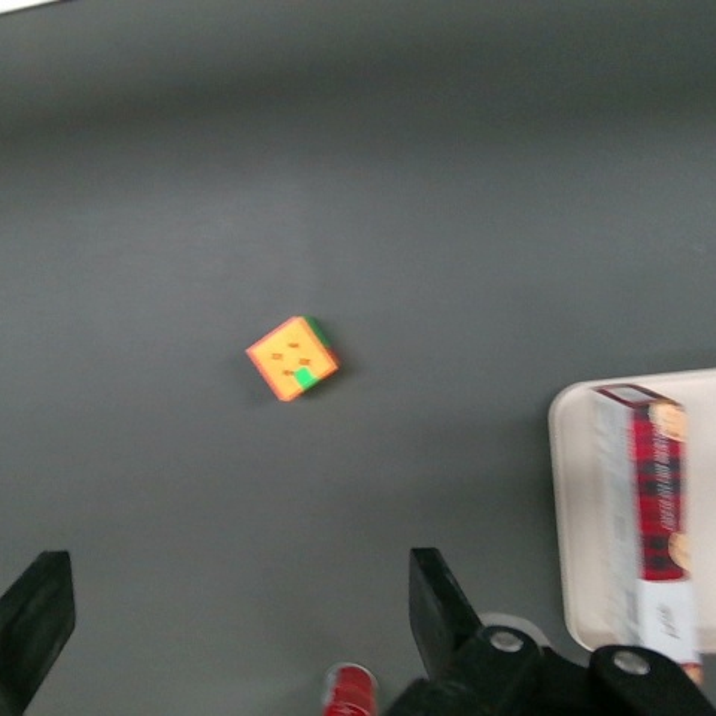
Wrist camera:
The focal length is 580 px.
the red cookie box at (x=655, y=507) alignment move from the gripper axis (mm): 312 to the right / 108 down
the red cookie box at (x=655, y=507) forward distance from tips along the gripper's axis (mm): 276
